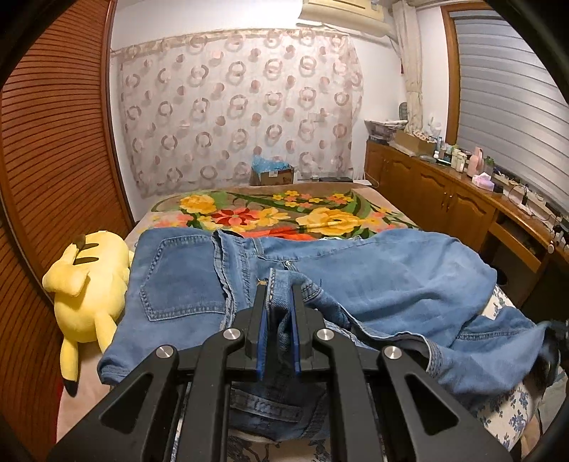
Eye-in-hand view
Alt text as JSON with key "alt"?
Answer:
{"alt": "Black gripper above rumpled blue denim on a bed in a room with a patterned curtain"}
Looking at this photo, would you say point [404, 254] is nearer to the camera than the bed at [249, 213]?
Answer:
yes
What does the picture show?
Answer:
A black gripper is over blue denim clothing on a bed, with a yellow plush toy to the left and a wooden cabinet along the right wall.
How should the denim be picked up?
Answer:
Pinch a raised fold of the fabric firmly and lift slowly so it doesn't snag or drag other things along.
